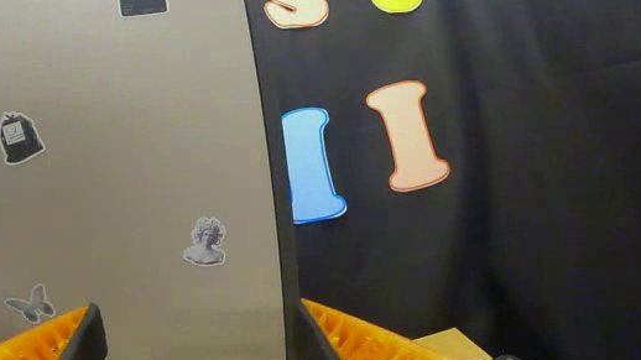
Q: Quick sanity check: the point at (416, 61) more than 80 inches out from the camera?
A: no
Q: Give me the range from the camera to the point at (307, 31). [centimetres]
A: 87.6 centimetres
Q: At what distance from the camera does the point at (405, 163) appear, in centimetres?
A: 86.4 centimetres
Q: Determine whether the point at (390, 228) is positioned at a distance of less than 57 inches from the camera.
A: yes
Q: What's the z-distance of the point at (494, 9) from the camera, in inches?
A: 31.8 inches
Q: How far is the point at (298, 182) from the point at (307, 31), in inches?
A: 15.8 inches
